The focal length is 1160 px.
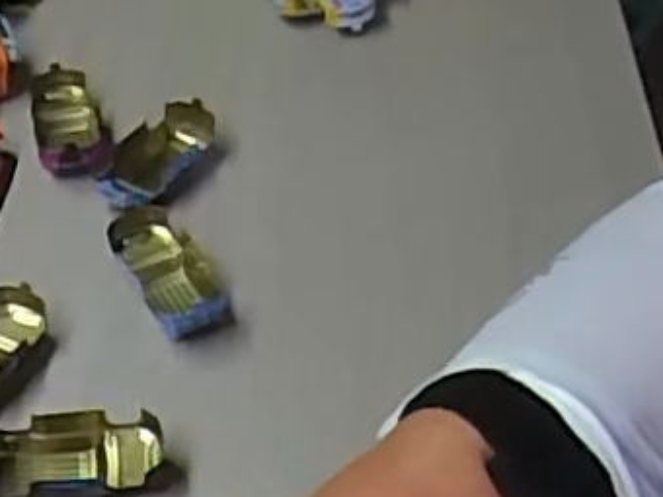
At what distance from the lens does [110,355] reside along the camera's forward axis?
0.437 m

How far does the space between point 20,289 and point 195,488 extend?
0.108 m

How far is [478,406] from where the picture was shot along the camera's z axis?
0.337 meters

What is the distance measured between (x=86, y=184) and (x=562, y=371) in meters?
0.249

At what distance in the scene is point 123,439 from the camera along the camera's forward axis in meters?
0.403

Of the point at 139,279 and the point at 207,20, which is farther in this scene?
the point at 207,20

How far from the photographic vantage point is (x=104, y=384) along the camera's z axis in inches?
16.68

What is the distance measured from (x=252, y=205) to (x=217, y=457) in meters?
0.234

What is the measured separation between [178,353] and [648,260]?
171 mm

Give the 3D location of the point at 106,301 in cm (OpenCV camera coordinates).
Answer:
(-9.0, 2.1, 45.7)

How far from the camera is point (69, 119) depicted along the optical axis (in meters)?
0.553

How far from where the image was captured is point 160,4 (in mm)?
675

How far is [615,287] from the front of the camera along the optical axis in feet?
1.236

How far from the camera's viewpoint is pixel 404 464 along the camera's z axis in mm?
308

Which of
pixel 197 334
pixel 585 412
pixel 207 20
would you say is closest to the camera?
pixel 585 412

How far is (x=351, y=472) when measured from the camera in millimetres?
313

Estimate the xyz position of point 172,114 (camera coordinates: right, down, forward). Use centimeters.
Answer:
(-7.3, -6.2, 53.2)

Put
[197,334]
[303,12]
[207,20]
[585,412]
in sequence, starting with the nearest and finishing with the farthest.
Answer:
[585,412] < [197,334] < [303,12] < [207,20]

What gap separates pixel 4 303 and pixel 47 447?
0.070 m

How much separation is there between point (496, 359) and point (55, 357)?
0.592 feet

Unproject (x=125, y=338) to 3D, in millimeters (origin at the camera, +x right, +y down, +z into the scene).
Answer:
(-79, 35, 444)

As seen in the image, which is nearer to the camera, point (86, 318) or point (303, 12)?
point (86, 318)

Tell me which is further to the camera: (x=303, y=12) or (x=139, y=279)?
(x=303, y=12)
